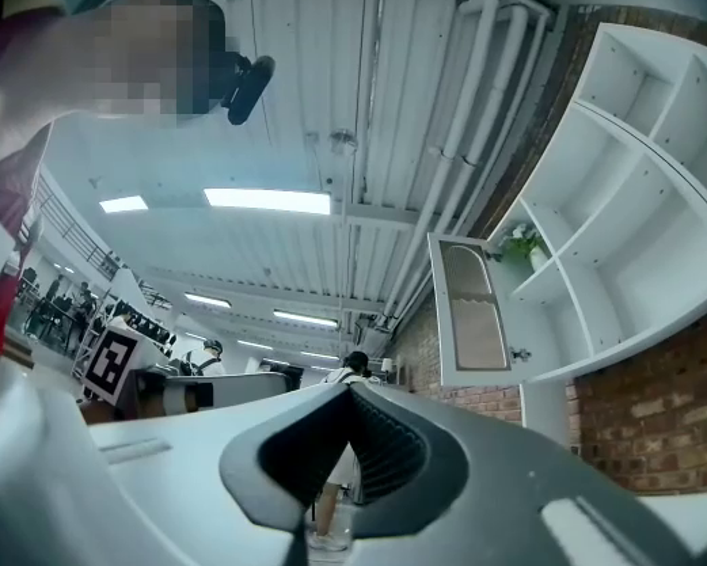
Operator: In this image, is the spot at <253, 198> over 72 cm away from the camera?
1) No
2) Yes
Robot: 2
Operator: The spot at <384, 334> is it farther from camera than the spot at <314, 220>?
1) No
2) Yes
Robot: 2
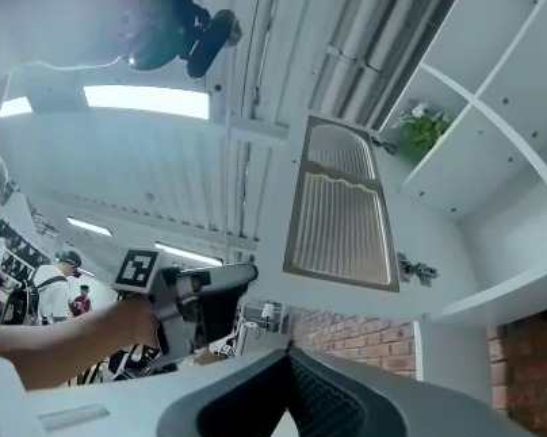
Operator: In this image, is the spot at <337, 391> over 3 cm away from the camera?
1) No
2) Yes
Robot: 2
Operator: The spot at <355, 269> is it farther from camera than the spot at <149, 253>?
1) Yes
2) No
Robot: 1
